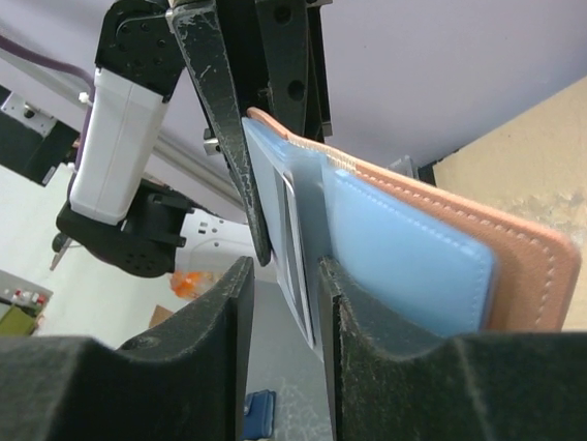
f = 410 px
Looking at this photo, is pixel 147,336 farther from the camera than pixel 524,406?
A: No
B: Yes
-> B
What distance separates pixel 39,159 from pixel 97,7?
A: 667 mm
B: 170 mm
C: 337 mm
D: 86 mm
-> A
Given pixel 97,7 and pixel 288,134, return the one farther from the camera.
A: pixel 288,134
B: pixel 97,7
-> B
